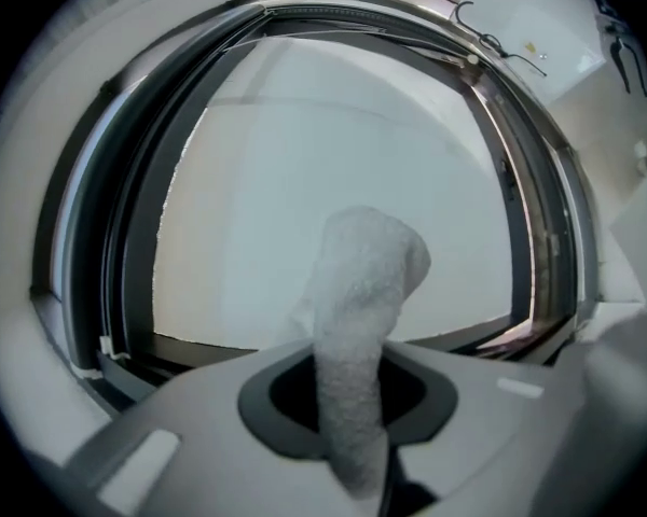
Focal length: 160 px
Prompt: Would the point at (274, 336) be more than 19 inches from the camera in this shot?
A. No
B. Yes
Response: A.

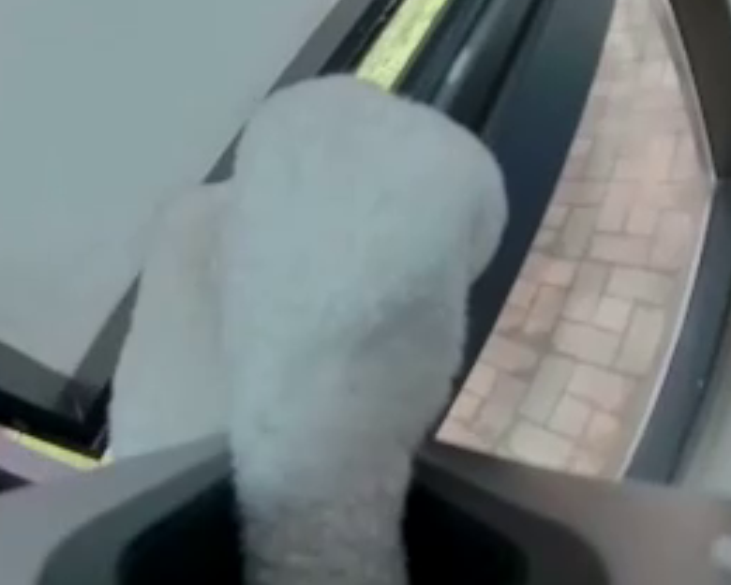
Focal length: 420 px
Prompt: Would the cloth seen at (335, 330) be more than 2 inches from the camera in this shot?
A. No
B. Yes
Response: B.

